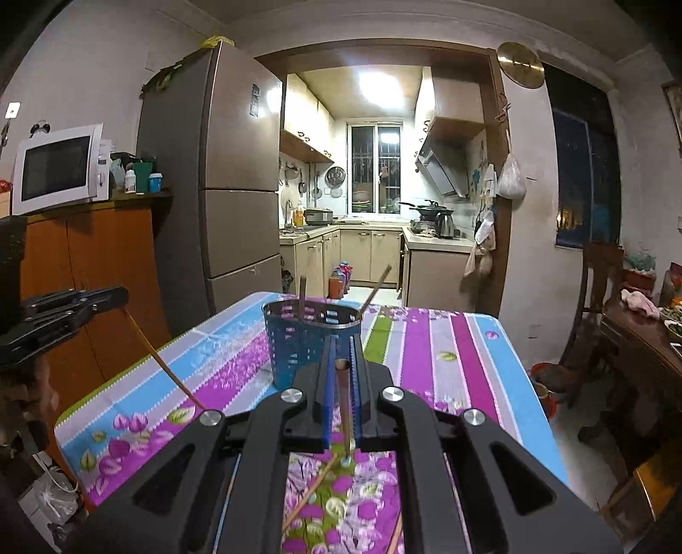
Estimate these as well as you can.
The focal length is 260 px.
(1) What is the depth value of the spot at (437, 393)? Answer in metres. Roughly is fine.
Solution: 0.4
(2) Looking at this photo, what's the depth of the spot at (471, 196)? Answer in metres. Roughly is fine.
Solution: 2.0
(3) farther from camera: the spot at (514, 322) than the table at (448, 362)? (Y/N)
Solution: Y.
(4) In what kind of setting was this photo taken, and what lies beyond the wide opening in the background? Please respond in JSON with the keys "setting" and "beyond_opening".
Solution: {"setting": "indoor home", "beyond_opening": "kitchen"}
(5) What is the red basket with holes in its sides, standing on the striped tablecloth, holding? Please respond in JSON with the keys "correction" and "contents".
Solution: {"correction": "The basket on the striped tablecloth is blue, not red.", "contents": "thin brown sticks"}
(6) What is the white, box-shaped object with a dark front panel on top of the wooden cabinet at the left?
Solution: A microwave oven
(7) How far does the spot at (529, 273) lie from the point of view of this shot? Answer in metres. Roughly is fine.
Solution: 1.3
